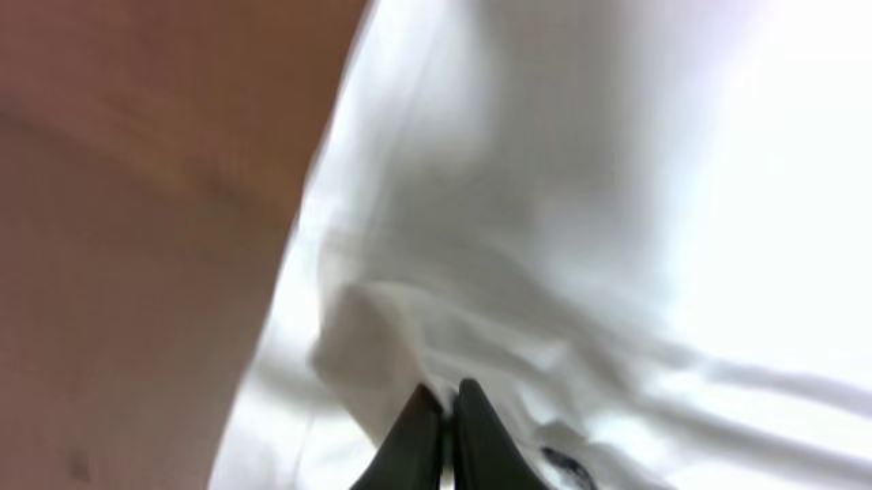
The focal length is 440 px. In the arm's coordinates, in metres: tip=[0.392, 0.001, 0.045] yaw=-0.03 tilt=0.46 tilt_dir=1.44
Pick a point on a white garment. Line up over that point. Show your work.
White garment: at (582, 238)
Where the gripper would land: (429, 343)
Error right in the image ≈ 0.053 m
Error up in the image ≈ 0.037 m
Image right, in the arm's axes = (cos(yaw), sin(yaw)) = (cos(-0.03), sin(-0.03)) = (1.000, -0.030)
Image up, in the arm's axes = (-sin(yaw), cos(yaw)) = (0.030, 1.000)
Move = error right · image right + error up · image up = 0.053 · (1.000, -0.030) + 0.037 · (0.030, 1.000) = (0.054, 0.035) m
New position = tip + move = (0.392, 0.001) + (0.054, 0.035) = (0.446, 0.036) m
Distance to move = √(0.054² + 0.035²) = 0.064 m
Lined up before moving (within 0.02 m)? 0.064 ≥ 0.02, so no
